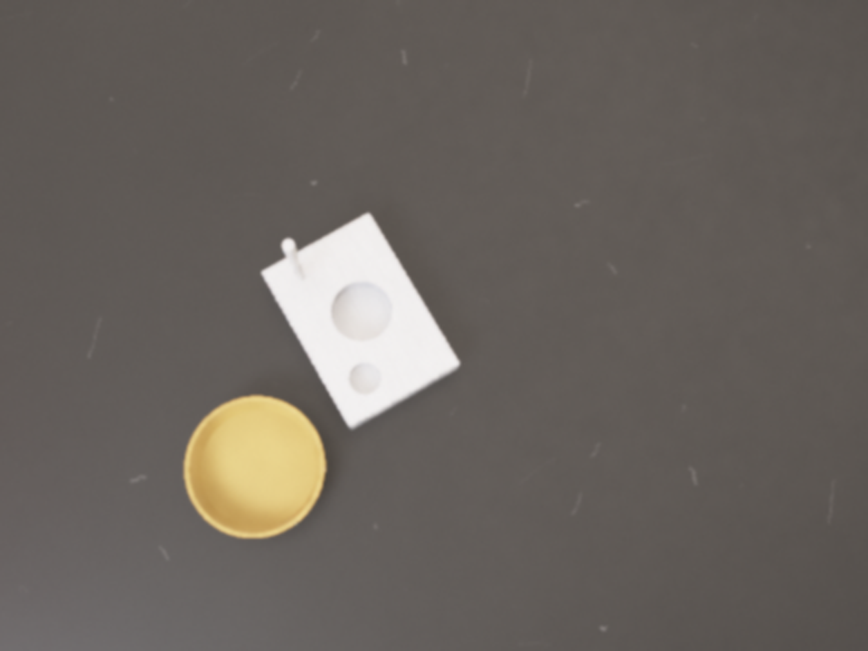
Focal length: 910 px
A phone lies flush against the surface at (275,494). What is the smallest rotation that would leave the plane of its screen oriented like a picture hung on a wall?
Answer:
90°.
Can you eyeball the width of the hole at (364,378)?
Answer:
17 mm.
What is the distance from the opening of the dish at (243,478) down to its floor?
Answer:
14 mm.
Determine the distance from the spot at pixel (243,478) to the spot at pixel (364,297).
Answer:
115 mm.
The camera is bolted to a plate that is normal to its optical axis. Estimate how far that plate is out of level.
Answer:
12°.
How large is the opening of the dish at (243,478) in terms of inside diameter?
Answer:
67 mm.
